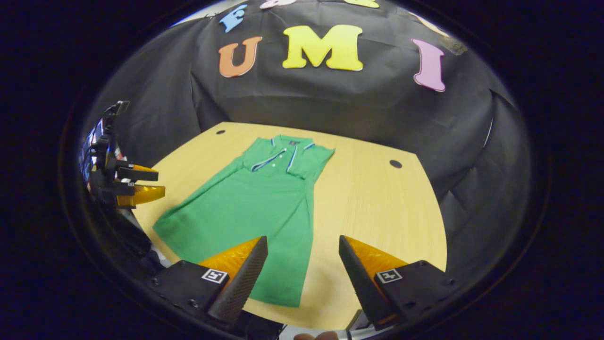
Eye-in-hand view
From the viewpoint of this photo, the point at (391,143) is 605 millimetres away.
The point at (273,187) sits 396 millimetres from the camera.
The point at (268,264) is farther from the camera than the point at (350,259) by 126 millimetres.
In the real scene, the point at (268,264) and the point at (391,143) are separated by 698 millimetres, point to point.
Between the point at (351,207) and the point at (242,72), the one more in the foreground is the point at (351,207).
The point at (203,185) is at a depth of 380 millimetres.
